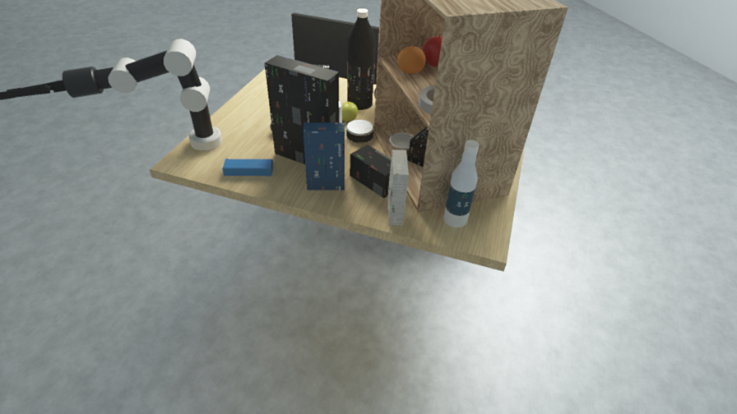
Estimate how far from the lens pixel (291,236) is.
1: 1.41 m 2: 2.02 m 3: 2.88 m
Answer: 2
Tell me the distance between the camera and the box at pixel (298,102).
1: 0.26 m 2: 1.21 m 3: 0.72 m 4: 0.43 m
Answer: 2
Camera distance of the block at pixel (247,167)?
1: 2.63 m 2: 0.62 m 3: 5.42 m 4: 1.27 m
Answer: 4
In this photo, does the bowl at pixel (400,140) lie less than 0.7 m from the point the shot was taken from?
1: Yes 2: No
Answer: 2
Please estimate how far the box at pixel (298,102) lies from the block at pixel (247,167).
1: 0.23 m 2: 0.32 m
Answer: 1
